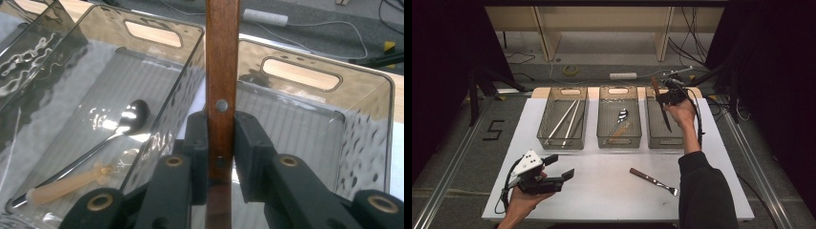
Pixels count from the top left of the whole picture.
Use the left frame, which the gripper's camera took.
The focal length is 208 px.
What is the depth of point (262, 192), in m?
0.07
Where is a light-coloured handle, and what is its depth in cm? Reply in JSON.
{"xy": [61, 187], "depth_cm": 22.3}
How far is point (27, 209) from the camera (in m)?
0.23
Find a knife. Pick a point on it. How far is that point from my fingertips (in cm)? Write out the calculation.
Where the fingertips would meet: pixel (217, 126), depth ≈ 11.2 cm
Knife: pixel (221, 72), depth ≈ 8.0 cm
Forward = object depth − fingertip depth = 8.0 − 11.2 = -3.2 cm
Right of the fingertips ≈ -0.1 cm
Down from the fingertips ≈ -2.3 cm
Distance = √(forward² + right² + down²) = √((-3.2)² + (-0.1)² + (-2.3)²) = 3.9 cm
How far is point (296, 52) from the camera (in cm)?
21.1
